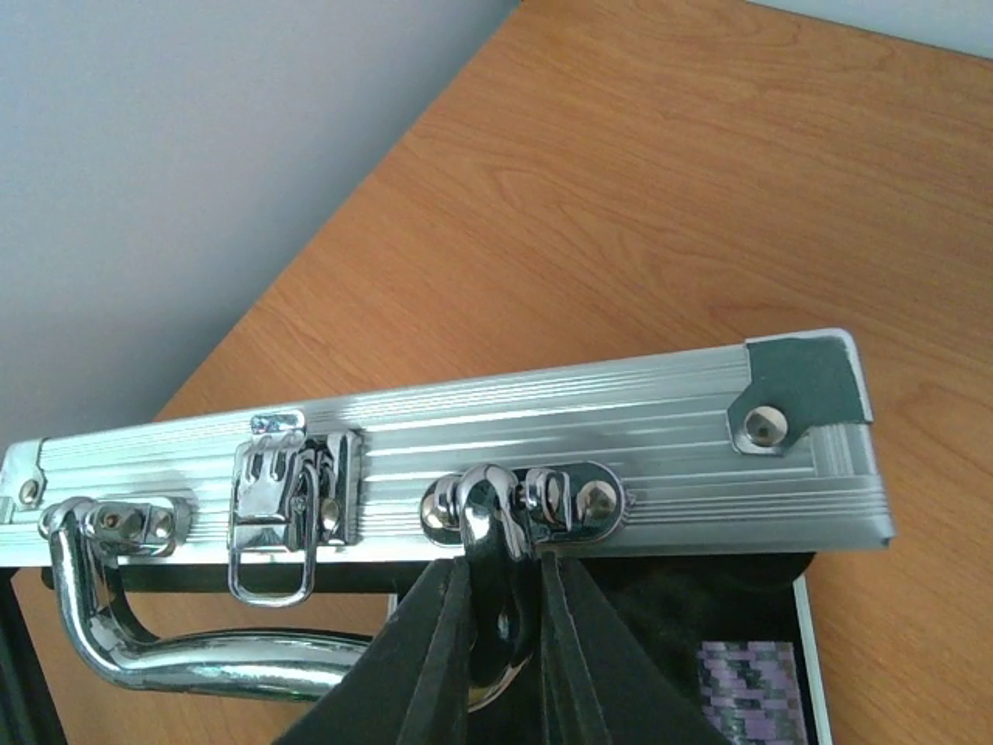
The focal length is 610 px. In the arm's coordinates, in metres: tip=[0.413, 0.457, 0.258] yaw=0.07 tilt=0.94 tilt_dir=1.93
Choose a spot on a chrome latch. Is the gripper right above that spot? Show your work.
Chrome latch: pixel (295, 488)
Spot straight below the gripper: (504, 587)
Gap right in the image ≈ -0.039 m
Gap up in the image ≈ 0.017 m
Image right, in the arm's axes = (cos(yaw), sin(yaw)) = (cos(0.07), sin(0.07)) = (0.998, 0.070)
Image up, in the arm's axes = (-sin(yaw), cos(yaw)) = (-0.070, 0.998)
Move = gap right × image right + gap up × image up = -0.039 × (0.998, 0.070) + 0.017 × (-0.070, 0.998) = (-0.040, 0.014) m
Target = tip + move = (0.413, 0.457) + (-0.040, 0.014) = (0.373, 0.471) m
Length of the move = √((-0.040)² + 0.014²) = 0.042 m
Lined up (within 0.02 m)? 0.042 ≥ 0.02, so no
